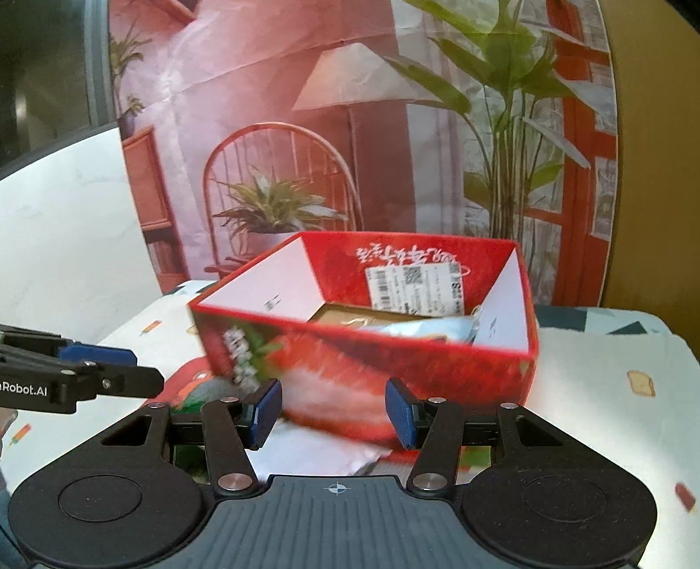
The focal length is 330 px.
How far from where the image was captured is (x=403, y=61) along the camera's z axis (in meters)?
0.49

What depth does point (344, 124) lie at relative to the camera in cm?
58.7

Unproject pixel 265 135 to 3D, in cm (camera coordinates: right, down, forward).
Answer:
(-17.9, -32.4, 65.2)

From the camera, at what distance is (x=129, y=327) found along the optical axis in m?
0.55

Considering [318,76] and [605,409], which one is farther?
[318,76]

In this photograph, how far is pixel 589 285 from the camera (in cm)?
52.6

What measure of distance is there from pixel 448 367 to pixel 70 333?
1.38 metres

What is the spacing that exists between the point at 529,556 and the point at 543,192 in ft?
1.99

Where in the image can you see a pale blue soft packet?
(429, 330)

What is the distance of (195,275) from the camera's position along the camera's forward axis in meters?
0.92

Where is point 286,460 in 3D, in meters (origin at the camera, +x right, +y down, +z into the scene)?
(-0.056, 0.159, 0.267)

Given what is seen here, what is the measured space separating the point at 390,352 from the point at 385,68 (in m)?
0.53

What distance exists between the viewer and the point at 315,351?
25.3cm

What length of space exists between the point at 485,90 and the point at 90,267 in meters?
1.34

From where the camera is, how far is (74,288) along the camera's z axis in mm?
946

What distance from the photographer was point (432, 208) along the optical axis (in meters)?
0.60

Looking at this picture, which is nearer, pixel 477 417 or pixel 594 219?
pixel 477 417

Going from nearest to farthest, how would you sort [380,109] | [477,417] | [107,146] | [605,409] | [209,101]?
[477,417] → [605,409] → [380,109] → [209,101] → [107,146]
